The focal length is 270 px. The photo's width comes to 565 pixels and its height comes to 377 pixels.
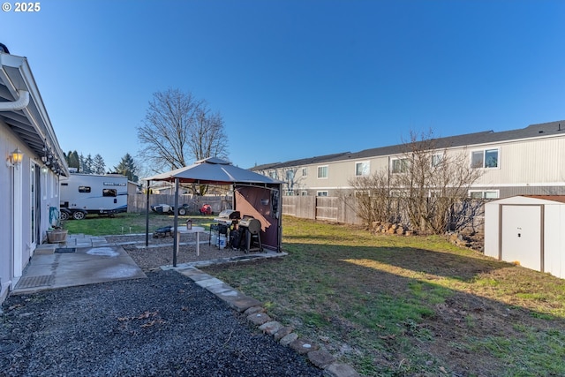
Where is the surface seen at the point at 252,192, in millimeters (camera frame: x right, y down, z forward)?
(-938, 109, 8414)

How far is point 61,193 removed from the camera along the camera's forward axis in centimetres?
1478

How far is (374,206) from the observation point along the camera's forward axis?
42.5ft

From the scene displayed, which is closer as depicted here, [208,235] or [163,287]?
[163,287]

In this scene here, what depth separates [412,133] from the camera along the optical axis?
11.9 meters

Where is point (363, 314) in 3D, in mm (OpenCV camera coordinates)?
(1063, 1661, 3594)

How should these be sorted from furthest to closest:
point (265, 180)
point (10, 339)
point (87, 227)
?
point (87, 227)
point (265, 180)
point (10, 339)

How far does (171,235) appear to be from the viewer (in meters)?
9.73

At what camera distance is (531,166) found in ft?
41.7

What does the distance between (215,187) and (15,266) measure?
2246 centimetres

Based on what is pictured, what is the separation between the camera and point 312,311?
3.61 metres

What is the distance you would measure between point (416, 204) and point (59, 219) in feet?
51.9

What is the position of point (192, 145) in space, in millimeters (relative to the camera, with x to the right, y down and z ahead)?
(-7827, -3779, 23859)

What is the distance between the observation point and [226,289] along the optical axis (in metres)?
4.21

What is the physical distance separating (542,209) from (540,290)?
234 centimetres

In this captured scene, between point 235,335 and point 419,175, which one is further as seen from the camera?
point 419,175

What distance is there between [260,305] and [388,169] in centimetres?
1541

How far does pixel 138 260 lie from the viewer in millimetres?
6059

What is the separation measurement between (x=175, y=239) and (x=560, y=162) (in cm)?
1581

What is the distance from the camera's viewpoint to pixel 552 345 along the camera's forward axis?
9.68 ft

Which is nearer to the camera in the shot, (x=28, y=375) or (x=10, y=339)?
(x=28, y=375)

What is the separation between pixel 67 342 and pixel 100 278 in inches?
89.9

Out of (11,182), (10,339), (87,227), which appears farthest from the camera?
(87,227)
